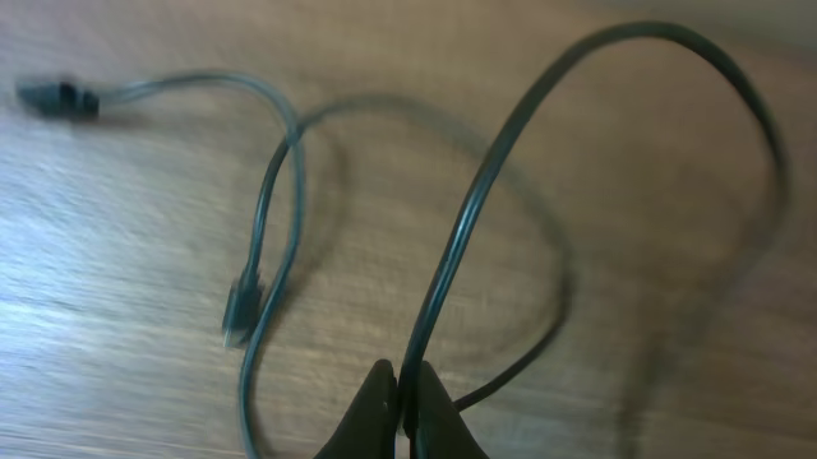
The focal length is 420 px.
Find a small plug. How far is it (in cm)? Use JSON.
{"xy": [243, 314], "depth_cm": 14.1}
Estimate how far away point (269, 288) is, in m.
0.14
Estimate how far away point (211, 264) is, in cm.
14.3
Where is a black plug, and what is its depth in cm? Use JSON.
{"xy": [60, 101], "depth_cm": 14.2}
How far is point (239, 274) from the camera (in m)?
0.14
